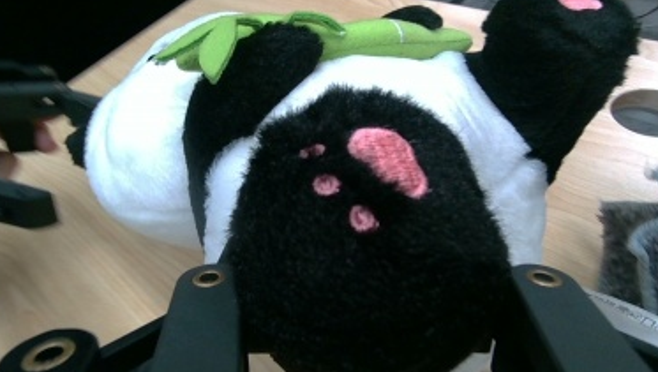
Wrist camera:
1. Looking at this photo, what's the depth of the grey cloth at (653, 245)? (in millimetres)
166 millimeters.
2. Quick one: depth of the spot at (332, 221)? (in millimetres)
It's roughly 67 millimeters from the lens.
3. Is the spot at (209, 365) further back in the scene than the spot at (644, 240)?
nope
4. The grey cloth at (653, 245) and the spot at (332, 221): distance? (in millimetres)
Somewhere around 172 millimeters.
